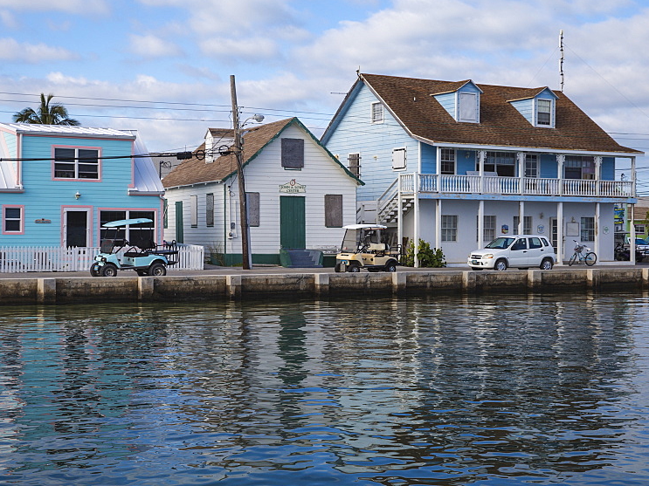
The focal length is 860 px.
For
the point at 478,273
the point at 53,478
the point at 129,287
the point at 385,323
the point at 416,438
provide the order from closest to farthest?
the point at 53,478, the point at 416,438, the point at 385,323, the point at 129,287, the point at 478,273

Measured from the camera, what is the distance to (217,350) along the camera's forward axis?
1828 centimetres

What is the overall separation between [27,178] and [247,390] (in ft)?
82.3

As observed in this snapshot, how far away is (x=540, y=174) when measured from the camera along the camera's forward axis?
159ft

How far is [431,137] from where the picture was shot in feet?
143

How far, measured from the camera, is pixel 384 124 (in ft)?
153

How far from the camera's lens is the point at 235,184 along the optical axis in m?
40.6

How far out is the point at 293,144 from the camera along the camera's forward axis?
4194 cm

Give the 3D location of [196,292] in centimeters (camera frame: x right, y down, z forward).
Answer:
(-434, 169, 2927)

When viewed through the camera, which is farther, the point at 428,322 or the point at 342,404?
the point at 428,322

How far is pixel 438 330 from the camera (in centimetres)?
2224

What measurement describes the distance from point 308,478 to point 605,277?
30.7 metres

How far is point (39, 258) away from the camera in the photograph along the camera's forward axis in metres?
34.1

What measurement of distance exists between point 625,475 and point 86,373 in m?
9.37

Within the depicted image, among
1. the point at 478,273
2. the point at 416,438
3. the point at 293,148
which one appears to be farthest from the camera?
the point at 293,148

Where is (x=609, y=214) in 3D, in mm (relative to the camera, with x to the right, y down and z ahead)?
(16413, -1671, 50660)

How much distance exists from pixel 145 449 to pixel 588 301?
25.0 metres

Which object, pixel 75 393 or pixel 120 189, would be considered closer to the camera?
pixel 75 393

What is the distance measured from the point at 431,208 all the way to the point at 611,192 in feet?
37.9

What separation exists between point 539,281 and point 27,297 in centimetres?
2007

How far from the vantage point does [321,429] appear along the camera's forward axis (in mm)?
11183

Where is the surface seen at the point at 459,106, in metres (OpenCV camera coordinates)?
(7.31, -7.42, 47.30)

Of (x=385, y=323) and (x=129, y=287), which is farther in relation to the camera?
(x=129, y=287)
